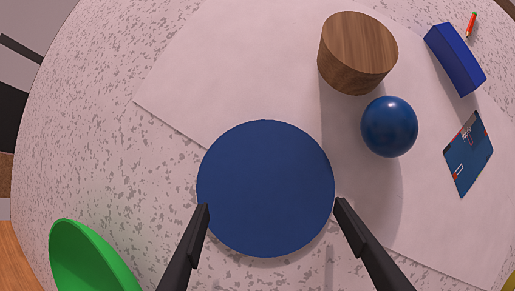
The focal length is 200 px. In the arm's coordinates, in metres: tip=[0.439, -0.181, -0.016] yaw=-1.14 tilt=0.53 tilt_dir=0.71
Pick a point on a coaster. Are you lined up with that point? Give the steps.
Coaster: pixel (266, 188)
Spot straight below the gripper: (274, 205)
Gap right in the image ~ -0.005 m
Gap up in the image ~ 0.012 m
Image right, in the arm's axes = (cos(yaw), sin(yaw)) = (cos(-1.14), sin(-1.14)) = (0.418, -0.909)
Image up, in the arm's axes = (-sin(yaw), cos(yaw)) = (0.909, 0.418)
Move = gap right * image right + gap up * image up = -0.005 * (0.418, -0.909) + 0.012 * (0.909, 0.418) = (0.009, 0.010) m
Target = tip + move = (0.439, -0.181) + (0.009, 0.010) = (0.448, -0.171) m
Distance to move = sqrt(0.009**2 + 0.010**2) = 0.013 m
Lined up (within 0.02 m)? 0.013 < 0.02, so yes
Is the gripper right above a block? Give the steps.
Block: pixel (455, 58)
Spot straight below the gripper: (274, 205)
Gap right in the image ~ 0.187 m
Gap up in the image ~ 0.114 m
Image right, in the arm's axes = (cos(yaw), sin(yaw)) = (cos(-1.14), sin(-1.14)) = (0.418, -0.909)
Image up, in the arm's axes = (-sin(yaw), cos(yaw)) = (0.909, 0.418)
Move = gap right * image right + gap up * image up = 0.187 * (0.418, -0.909) + 0.114 * (0.909, 0.418) = (0.182, -0.122) m
Target = tip + move = (0.439, -0.181) + (0.182, -0.122) = (0.621, -0.303) m
Distance to move = sqrt(0.182**2 + (-0.122)**2) = 0.219 m
Lined up (within 0.02 m)? 0.219 >= 0.02, so no
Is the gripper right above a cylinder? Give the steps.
Cylinder: pixel (355, 53)
Spot straight below the gripper: (274, 205)
Gap right in the image ~ 0.062 m
Gap up in the image ~ 0.096 m
Image right, in the arm's axes = (cos(yaw), sin(yaw)) = (cos(-1.14), sin(-1.14)) = (0.418, -0.909)
Image up, in the arm's axes = (-sin(yaw), cos(yaw)) = (0.909, 0.418)
Move = gap right * image right + gap up * image up = 0.062 * (0.418, -0.909) + 0.096 * (0.909, 0.418) = (0.113, -0.016) m
Target = tip + move = (0.439, -0.181) + (0.113, -0.016) = (0.552, -0.197) m
Distance to move = sqrt(0.113**2 + (-0.016)**2) = 0.114 m
Lined up (within 0.02 m)? 0.114 >= 0.02, so no
